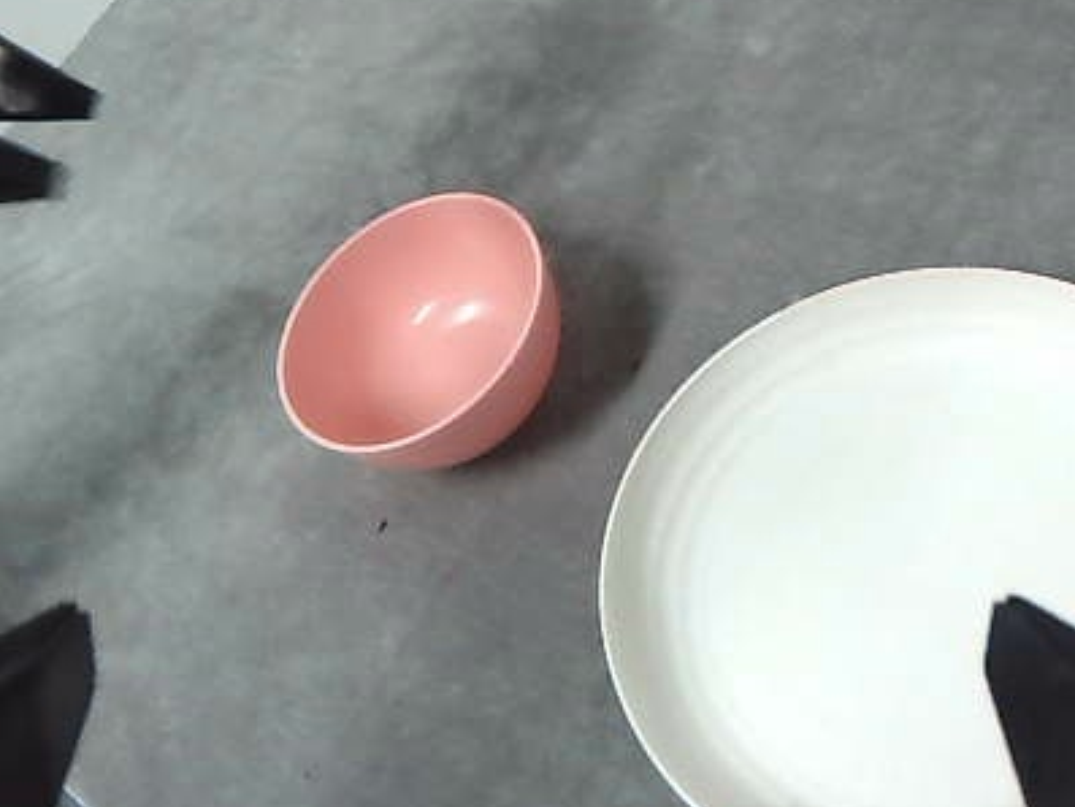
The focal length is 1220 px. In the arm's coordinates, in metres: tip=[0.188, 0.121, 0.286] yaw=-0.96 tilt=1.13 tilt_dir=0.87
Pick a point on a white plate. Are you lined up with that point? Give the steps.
White plate: pixel (924, 445)
Where the gripper would land if lowered vertically: below the image
Gap right in the image ≈ 0.009 m
Gap up in the image ≈ 0.180 m
Image right, in the arm's axes = (cos(yaw), sin(yaw)) = (cos(-0.96), sin(-0.96)) = (0.574, -0.819)
Image up, in the arm's axes = (-sin(yaw), cos(yaw)) = (0.819, 0.574)
Move = gap right * image right + gap up * image up = 0.009 * (0.574, -0.819) + 0.180 * (0.819, 0.574) = (0.153, 0.096) m
New position = tip + move = (0.188, 0.121) + (0.153, 0.096) = (0.341, 0.217) m
Length of the move = sqrt(0.153^2 + 0.096^2) = 0.181 m
Lined up (within 0.02 m)? 0.181 >= 0.02, so no
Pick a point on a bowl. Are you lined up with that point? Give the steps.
Bowl: pixel (418, 350)
Where the gripper would land if lowered vertically: below the image
Gap right in the image ≈ -0.184 m
Gap up in the image ≈ 0.279 m
Image right, in the arm's axes = (cos(yaw), sin(yaw)) = (cos(-0.96), sin(-0.96)) = (0.574, -0.819)
Image up, in the arm's axes = (-sin(yaw), cos(yaw)) = (0.819, 0.574)
Move = gap right * image right + gap up * image up = -0.184 * (0.574, -0.819) + 0.279 * (0.819, 0.574) = (0.123, 0.311) m
New position = tip + move = (0.188, 0.121) + (0.123, 0.311) = (0.311, 0.432) m
Length of the move = sqrt(0.123^2 + 0.311^2) = 0.334 m
Lined up (within 0.02 m)? 0.334 >= 0.02, so no
